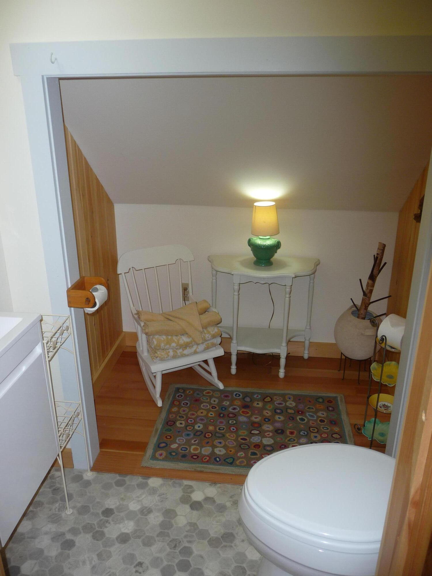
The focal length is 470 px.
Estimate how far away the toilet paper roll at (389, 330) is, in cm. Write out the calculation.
Opposite edges: (395, 314), (388, 349)
Physical size ≈ 15.1 cm
Size in pixels = √((395 − 388)² + (349 − 314)²) = 36 px
Depth = focal length × physical size ÷ size in pixels = 470 × 15.1 ÷ 36 = 197.1 cm
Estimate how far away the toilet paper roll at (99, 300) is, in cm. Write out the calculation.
Opposite edges: (100, 284), (90, 314)
Physical size ≈ 11.7 cm
Size in pixels = √((100 − 90)² + (314 − 284)²) = 32 px
Depth = focal length × physical size ÷ size in pixels = 470 × 11.7 ÷ 32 = 171.8 cm
